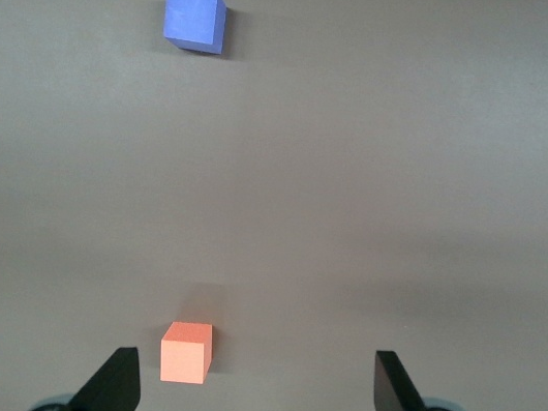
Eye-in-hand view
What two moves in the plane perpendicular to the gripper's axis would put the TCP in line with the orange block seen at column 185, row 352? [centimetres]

12.6 centimetres left, 18.0 centimetres down

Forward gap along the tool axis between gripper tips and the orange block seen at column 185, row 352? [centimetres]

37.3 centimetres

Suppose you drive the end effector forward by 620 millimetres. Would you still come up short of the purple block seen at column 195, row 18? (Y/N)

N

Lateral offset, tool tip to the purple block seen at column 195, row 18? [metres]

0.093 metres left

